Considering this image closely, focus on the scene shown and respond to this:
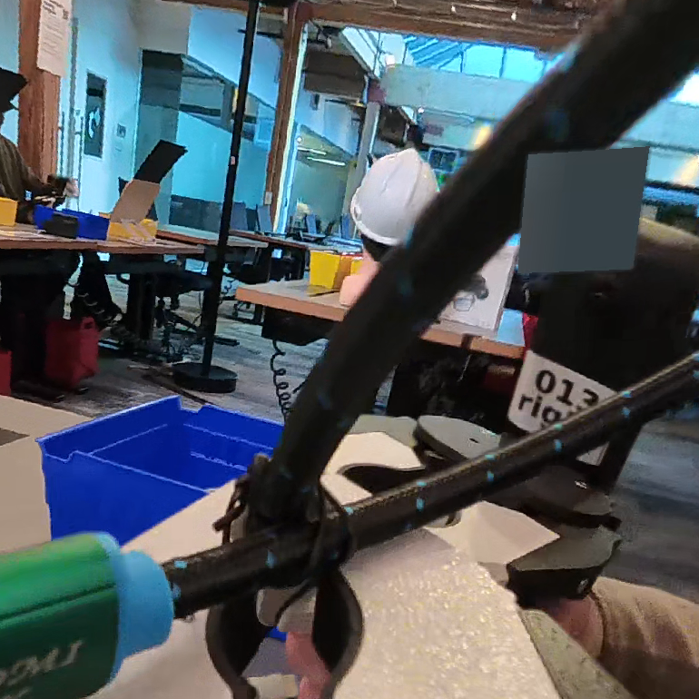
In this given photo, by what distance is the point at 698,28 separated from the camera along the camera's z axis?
57mm

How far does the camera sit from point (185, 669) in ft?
0.251

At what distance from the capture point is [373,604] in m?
0.090

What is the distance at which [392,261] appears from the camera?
0.088m
